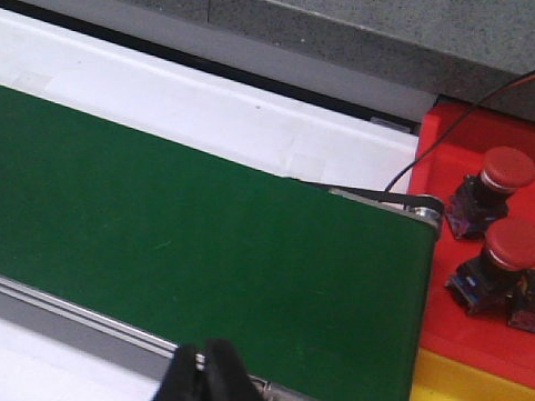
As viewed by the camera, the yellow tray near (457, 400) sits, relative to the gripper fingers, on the right.
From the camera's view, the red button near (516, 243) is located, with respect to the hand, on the right.
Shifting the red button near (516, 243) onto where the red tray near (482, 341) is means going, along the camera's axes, 0.1 cm left, 7.1 cm down and 4.1 cm forward.
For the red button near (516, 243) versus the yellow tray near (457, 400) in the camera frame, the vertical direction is up.
